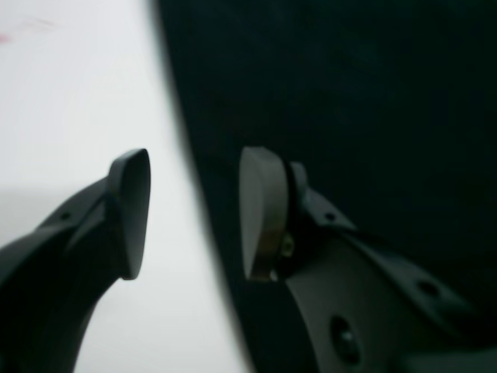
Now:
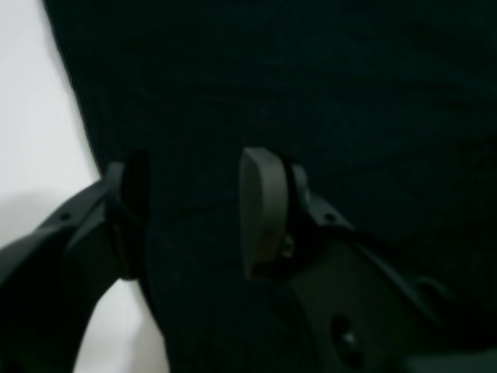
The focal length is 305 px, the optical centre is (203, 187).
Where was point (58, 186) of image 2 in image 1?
[161, 263]
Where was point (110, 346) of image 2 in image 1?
out of view
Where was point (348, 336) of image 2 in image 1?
on the gripper
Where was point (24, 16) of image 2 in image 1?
[125, 113]
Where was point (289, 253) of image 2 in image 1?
on the gripper
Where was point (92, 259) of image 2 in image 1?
on the gripper
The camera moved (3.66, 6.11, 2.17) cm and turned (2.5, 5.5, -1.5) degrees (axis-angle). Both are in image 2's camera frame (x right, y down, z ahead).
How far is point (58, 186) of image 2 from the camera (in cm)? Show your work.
Same point in image 1: (161, 263)
Lens distortion: small
Without the rotation = (161, 263) rotated by (-2.5, -5.5, 1.5) degrees = (128, 277)
Disparity in y = 277 - 186 = 91 px
Pixels from centre = 277 - 187 = 90 px
Depth = (focal length * move down - pixels from centre * move ahead) / disparity = (305 * 6.11 - 90 * 2.17) / 91 = (1863.55 - 195.3) / 91 = 1668.25 / 91 = 18.3 cm
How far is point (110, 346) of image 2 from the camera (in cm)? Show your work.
Same point in image 1: out of view, so can't triangulate
Estimated depth: about 17.9 cm
